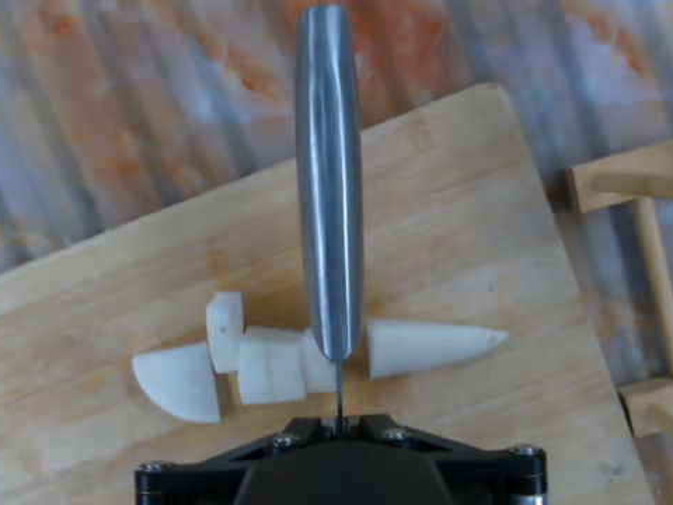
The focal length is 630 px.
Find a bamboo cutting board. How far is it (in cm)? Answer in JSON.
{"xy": [27, 421], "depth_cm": 31.1}
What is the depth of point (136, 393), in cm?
30.8
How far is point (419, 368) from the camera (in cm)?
29.6
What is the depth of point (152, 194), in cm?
31.1
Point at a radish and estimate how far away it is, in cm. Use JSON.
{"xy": [414, 345], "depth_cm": 29.0}
